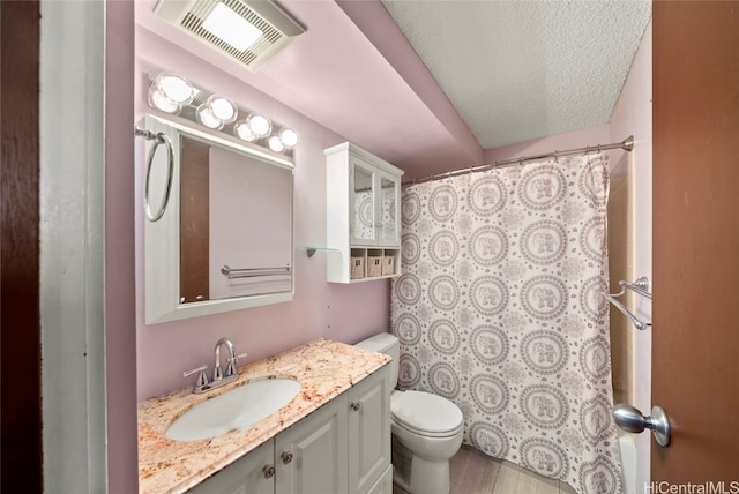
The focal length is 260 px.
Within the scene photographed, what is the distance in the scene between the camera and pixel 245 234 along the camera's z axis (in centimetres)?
121

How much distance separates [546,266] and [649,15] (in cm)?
115

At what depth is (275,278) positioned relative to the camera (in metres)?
1.32

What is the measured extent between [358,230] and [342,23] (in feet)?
3.27

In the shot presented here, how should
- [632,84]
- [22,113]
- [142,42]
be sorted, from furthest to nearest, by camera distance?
[632,84] > [142,42] > [22,113]

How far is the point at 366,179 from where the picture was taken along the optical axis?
1.70m

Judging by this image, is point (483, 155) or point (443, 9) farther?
point (483, 155)

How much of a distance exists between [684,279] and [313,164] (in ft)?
4.98

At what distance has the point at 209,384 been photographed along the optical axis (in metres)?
1.02

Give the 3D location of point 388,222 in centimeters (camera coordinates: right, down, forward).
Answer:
(14, -18, 191)

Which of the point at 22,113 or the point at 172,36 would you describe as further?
the point at 172,36

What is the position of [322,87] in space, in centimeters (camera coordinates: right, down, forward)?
(-22, -76, 123)

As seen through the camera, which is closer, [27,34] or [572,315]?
[27,34]

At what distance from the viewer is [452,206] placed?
189cm

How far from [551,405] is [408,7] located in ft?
7.09

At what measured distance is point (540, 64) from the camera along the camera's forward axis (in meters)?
1.31

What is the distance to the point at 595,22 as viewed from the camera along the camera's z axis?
1.07m

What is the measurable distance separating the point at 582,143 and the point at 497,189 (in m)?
0.96

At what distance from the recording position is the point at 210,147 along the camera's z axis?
1.09m

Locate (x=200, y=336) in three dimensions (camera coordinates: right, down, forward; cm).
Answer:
(-70, 37, 107)

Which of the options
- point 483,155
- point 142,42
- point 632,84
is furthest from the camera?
point 483,155

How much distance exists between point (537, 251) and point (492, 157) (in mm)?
1209

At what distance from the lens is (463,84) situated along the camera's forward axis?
1477 mm
